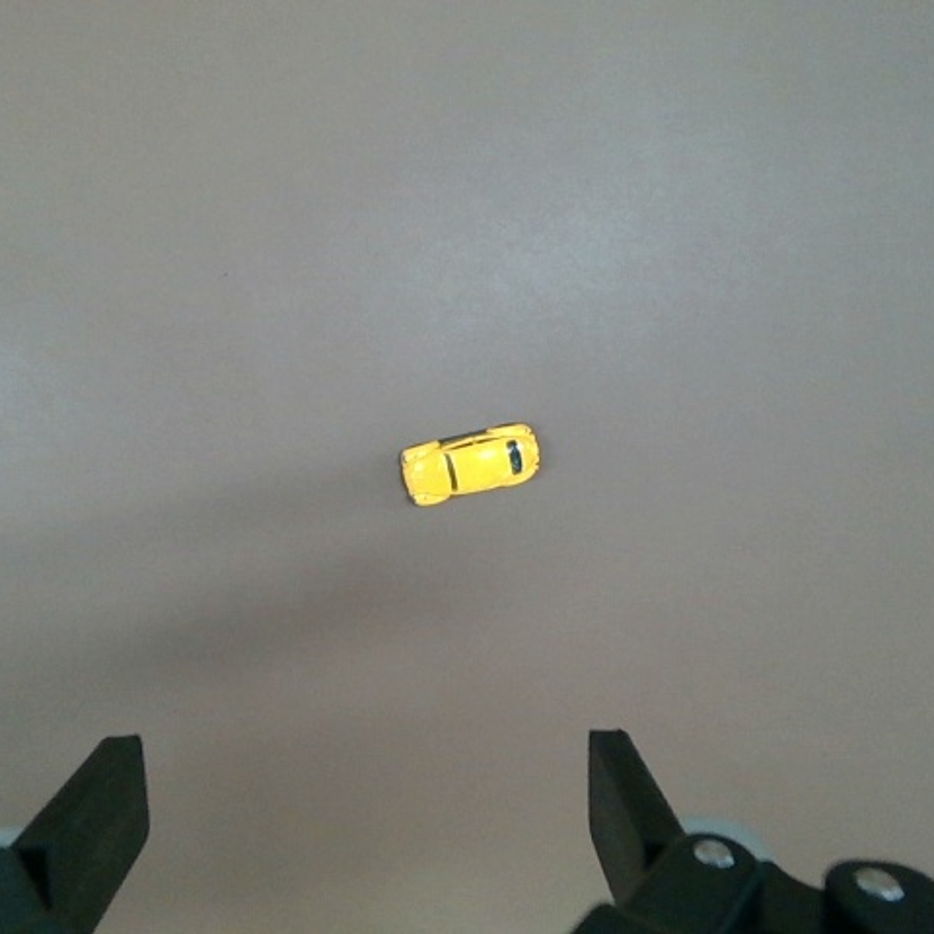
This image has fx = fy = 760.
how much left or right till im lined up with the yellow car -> Right: 68 millimetres
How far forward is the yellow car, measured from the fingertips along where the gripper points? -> 413 millimetres
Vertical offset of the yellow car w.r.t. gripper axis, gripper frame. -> Up: 21 millimetres
